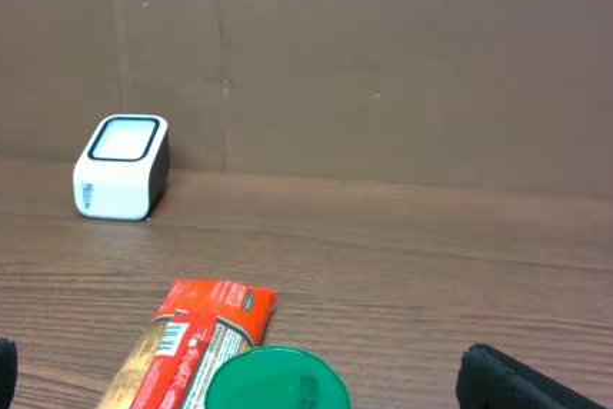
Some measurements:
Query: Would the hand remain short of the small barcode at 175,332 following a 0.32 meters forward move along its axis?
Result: no
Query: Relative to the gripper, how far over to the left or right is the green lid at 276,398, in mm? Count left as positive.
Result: -16
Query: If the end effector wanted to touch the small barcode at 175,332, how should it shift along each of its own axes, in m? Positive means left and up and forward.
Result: (+0.042, -0.134, +0.164)
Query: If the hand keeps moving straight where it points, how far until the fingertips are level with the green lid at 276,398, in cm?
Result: 7.6
